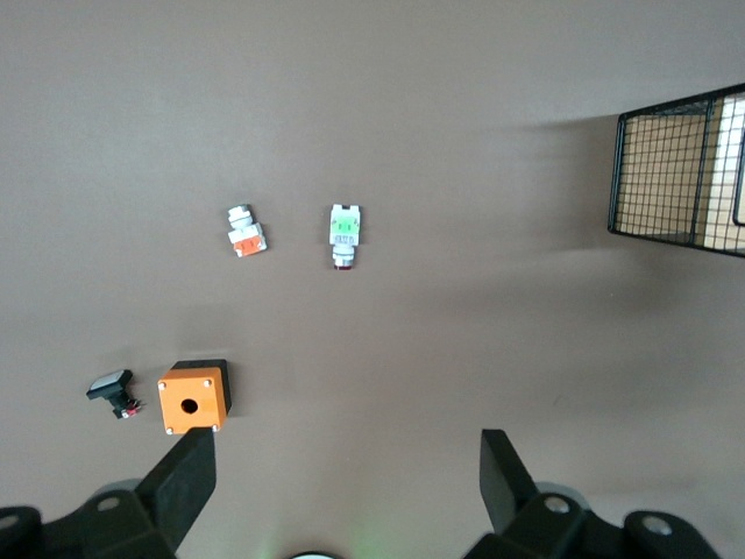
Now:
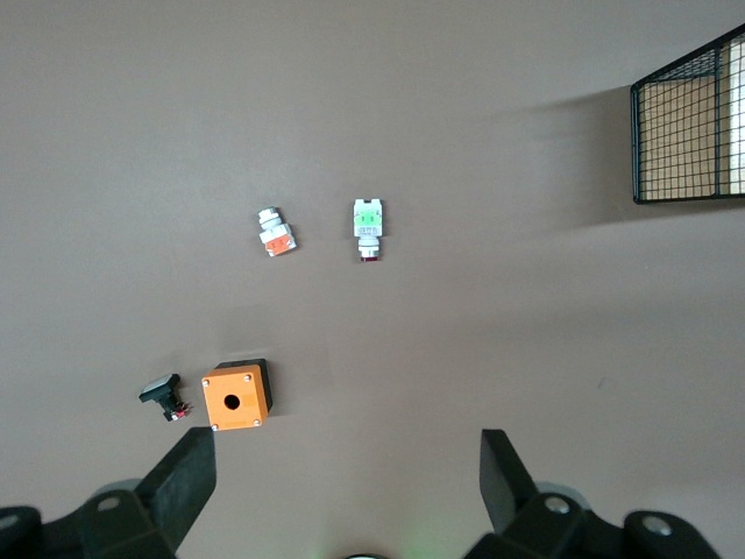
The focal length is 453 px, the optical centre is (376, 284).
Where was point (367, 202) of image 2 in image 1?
[345, 208]
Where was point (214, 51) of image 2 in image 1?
[188, 25]
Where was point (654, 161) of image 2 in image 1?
[633, 195]
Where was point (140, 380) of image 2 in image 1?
[87, 374]
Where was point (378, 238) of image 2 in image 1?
[354, 247]
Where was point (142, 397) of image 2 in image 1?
[90, 394]
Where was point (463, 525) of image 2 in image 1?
[414, 527]
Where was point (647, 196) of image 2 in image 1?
[622, 228]
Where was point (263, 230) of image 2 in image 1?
[233, 228]
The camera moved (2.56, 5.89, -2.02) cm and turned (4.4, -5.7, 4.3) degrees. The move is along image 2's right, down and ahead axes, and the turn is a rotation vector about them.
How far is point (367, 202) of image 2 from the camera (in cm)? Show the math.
Match in image 1: (345, 208)
Lens distortion: small
With the camera's turn undone = (345, 208) rotated by (-4.4, 5.7, -4.3) degrees = (386, 244)
Parallax in y = 244 - 202 = 42 px
Pixels from centre = 244 - 284 = -40 px
Depth = (focal length * move down - pixels from centre * move ahead) / parallax = (453 * 5.89 - (-40) * (-2.02)) / 42 = (2668.17 - 80.8) / 42 = 2587.37 / 42 = 61.6 cm
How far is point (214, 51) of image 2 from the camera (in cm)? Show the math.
Match in image 1: (188, 25)
Lens distortion: small
With the camera's turn undone = (188, 25) rotated by (-4.4, 5.7, -4.3) degrees = (229, 89)
Parallax in y = 89 - 51 = 38 px
Pixels from centre = 89 - 284 = -195 px
Depth = (focal length * move down - pixels from centre * move ahead) / parallax = (453 * 5.89 - (-195) * (-2.02)) / 38 = (2668.17 - 393.9) / 38 = 2274.27 / 38 = 59.8 cm
